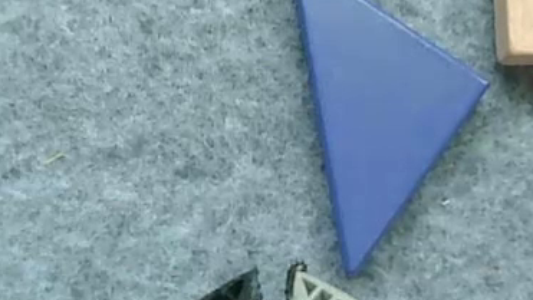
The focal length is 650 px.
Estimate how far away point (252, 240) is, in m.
0.134
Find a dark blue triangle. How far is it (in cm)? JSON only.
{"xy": [375, 115], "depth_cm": 12.6}
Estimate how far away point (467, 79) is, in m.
0.125
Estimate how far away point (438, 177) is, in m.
0.133
